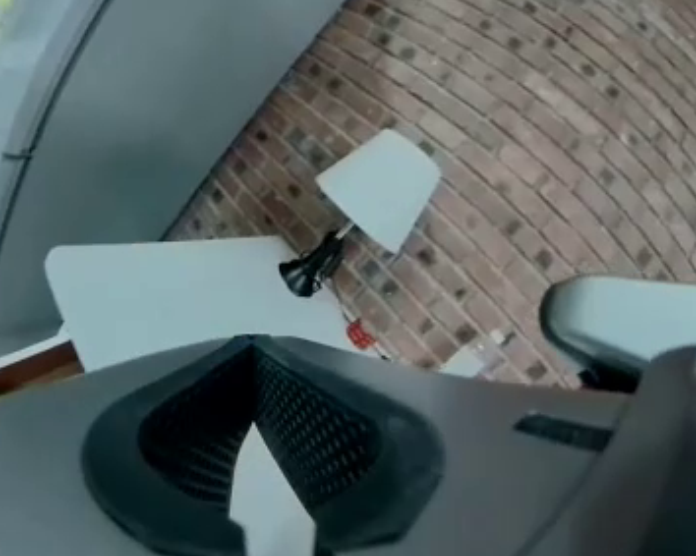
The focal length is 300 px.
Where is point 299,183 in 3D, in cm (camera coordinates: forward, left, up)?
(74.6, 11.8, 24.2)

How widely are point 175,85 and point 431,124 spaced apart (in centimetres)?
57.6

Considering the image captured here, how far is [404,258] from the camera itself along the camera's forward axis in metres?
0.726

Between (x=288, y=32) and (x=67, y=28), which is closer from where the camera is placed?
(x=67, y=28)

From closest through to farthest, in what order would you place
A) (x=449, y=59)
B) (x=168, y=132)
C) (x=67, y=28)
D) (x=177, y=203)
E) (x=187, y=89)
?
1. (x=67, y=28)
2. (x=187, y=89)
3. (x=168, y=132)
4. (x=449, y=59)
5. (x=177, y=203)

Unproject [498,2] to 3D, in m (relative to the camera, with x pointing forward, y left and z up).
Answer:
(0.551, -0.440, 0.626)

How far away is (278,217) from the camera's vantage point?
2.541 feet

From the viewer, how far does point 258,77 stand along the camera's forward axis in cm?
57.0

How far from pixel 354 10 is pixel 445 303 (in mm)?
788

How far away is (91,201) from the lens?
0.468 m

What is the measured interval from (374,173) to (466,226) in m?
0.285

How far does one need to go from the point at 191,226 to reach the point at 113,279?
636 millimetres

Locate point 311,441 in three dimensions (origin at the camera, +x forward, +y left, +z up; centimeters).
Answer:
(9.2, 0.9, -5.0)

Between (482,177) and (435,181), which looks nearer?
(435,181)

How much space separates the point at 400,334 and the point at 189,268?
1.711ft

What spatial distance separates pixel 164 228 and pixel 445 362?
0.827 metres

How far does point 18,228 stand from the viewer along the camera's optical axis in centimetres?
35.5

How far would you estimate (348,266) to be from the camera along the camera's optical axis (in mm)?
756

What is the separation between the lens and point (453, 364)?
2.237ft

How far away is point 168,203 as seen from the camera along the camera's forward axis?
27.32 inches

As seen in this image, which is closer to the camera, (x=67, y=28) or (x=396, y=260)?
(x=67, y=28)

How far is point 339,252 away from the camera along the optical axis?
25.18 inches

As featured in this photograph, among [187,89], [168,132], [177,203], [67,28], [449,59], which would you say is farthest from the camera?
[177,203]
